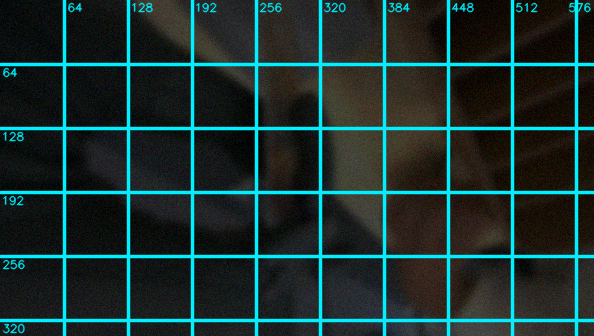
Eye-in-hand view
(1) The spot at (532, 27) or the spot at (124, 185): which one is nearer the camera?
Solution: spot at (532, 27)
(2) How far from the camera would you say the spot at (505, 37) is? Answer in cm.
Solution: 11.5
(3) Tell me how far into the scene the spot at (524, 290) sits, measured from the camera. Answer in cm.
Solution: 48.3
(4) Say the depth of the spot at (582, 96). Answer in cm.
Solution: 13.1
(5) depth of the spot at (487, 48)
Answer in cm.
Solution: 11.7
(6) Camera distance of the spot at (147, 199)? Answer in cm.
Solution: 163.4
